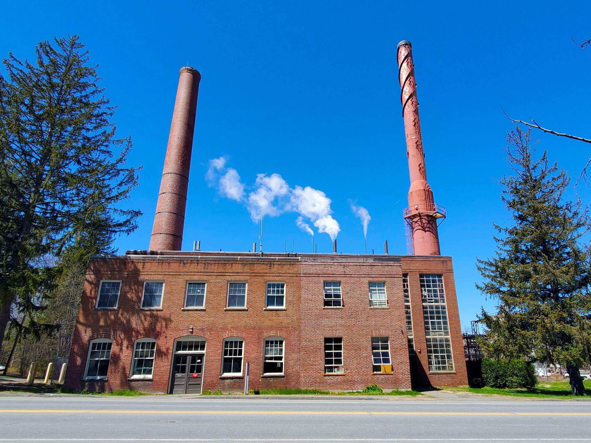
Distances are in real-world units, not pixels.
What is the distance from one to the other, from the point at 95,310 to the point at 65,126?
11.3m

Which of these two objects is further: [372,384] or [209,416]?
[372,384]

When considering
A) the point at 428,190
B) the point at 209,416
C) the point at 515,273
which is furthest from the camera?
the point at 428,190

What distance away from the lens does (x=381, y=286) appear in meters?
20.4

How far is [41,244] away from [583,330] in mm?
29021

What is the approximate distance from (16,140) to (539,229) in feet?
100

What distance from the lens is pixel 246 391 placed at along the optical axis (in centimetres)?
1631

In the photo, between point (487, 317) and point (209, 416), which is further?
point (487, 317)

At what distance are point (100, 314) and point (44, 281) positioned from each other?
3440 mm

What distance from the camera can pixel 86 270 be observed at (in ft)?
84.5

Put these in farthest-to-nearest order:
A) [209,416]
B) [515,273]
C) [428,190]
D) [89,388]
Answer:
[428,190] → [515,273] → [89,388] → [209,416]

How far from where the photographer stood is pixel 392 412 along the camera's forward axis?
10.5 m

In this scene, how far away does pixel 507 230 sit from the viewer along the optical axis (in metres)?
21.9

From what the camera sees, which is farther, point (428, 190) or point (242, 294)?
point (428, 190)

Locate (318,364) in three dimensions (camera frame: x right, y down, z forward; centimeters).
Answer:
(118, 762, 1829)

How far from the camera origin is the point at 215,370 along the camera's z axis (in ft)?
58.3

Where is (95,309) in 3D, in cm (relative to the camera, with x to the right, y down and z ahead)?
(-1100, 487, 1832)

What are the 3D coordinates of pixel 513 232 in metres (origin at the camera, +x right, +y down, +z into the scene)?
(13.14, 0.70, 21.55)

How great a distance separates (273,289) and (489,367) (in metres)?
15.8

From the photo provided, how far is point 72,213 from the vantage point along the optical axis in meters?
19.8

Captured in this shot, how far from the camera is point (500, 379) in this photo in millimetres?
23201

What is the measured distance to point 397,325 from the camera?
19.5m

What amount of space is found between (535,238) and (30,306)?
28457 millimetres
